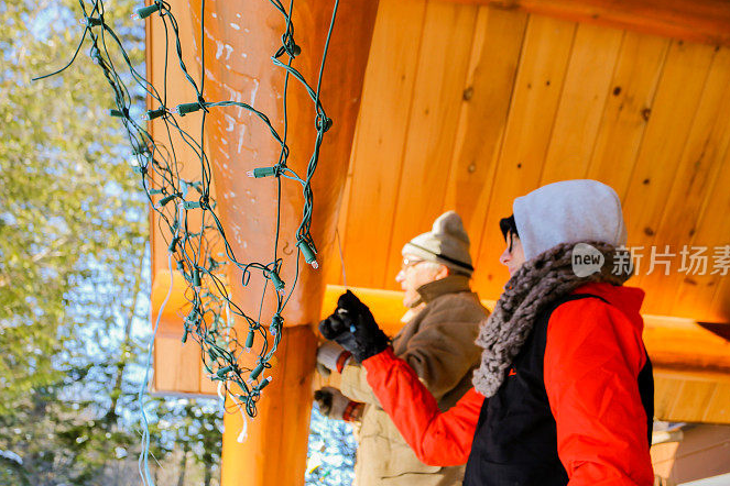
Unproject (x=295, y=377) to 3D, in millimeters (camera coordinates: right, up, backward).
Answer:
(-218, -425, -2177)

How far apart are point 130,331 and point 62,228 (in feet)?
3.88

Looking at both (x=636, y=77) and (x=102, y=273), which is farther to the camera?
(x=102, y=273)

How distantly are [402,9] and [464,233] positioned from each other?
753 millimetres

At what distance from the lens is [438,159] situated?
2.57 meters

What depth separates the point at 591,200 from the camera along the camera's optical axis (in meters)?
1.30

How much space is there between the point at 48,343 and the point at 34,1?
2.80m

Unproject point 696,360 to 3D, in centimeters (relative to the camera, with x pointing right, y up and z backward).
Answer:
(131, -47, -272)

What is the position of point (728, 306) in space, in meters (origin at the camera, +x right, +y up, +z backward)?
(1.55, -0.27, -2.93)

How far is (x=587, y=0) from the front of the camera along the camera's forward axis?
7.04ft

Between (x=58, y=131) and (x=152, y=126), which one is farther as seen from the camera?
(x=58, y=131)

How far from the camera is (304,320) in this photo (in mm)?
2062

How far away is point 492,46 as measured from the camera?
7.67 feet

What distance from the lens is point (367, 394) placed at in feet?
6.36

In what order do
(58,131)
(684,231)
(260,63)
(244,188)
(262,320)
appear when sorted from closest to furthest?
(260,63) → (244,188) → (262,320) → (684,231) → (58,131)

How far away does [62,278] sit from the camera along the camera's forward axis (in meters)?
5.97

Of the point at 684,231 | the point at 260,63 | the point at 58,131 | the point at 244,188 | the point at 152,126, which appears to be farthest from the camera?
the point at 58,131

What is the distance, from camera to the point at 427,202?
8.75 ft

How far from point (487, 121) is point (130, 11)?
11.7ft

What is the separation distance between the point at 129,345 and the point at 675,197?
17.0ft

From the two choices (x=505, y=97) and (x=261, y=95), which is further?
(x=505, y=97)

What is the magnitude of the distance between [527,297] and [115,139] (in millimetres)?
5352

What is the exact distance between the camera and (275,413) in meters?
2.18
